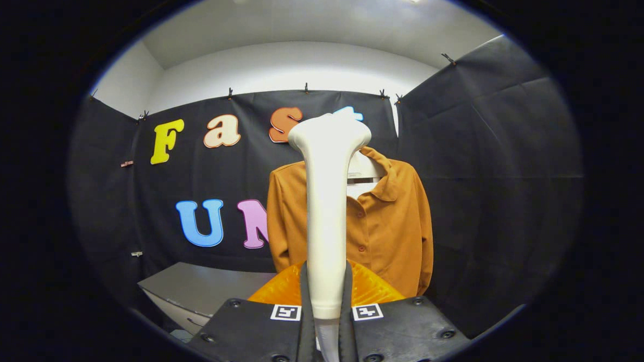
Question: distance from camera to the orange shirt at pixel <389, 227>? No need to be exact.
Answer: Roughly 41 cm from the viewpoint.

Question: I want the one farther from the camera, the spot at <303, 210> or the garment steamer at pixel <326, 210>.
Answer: The spot at <303, 210> is further.

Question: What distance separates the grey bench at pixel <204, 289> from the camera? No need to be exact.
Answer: I'd estimate 36 cm.

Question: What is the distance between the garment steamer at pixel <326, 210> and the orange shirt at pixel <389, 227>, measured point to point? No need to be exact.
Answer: Roughly 34 cm in a straight line.

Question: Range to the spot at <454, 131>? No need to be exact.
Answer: Somewhere near 65 cm.

